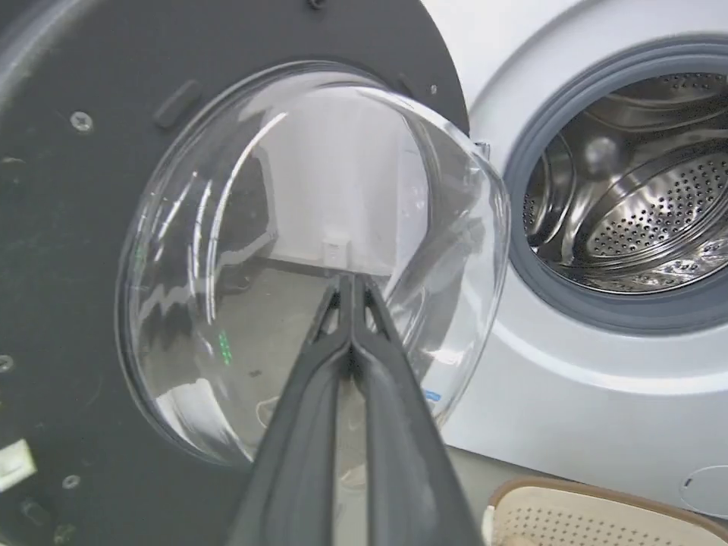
Query: Which one's further back, the spot at pixel (669, 236) or the spot at pixel (474, 80)?
Result: the spot at pixel (669, 236)
Query: Which one's further back, the spot at pixel (481, 42) or the spot at pixel (606, 159)?
Result: the spot at pixel (606, 159)
Query: Which one's further back, the spot at pixel (640, 58) or the spot at pixel (509, 500)?
Result: the spot at pixel (509, 500)
Query: Camera distance of the spot at pixel (529, 492) in cm?
Result: 47.3cm
Query: In the actual world, the spot at pixel (474, 80) is how far from the spot at pixel (529, 492) in cm?
Result: 50.6cm
Query: Estimate the true distance between the spot at pixel (640, 58) and the spot at pixel (669, 236). Use cm.
Result: 42.4cm
Query: Estimate the true distance between the spot at pixel (481, 42) and the spot at pixel (509, 500). Use cm.
Result: 54.1cm
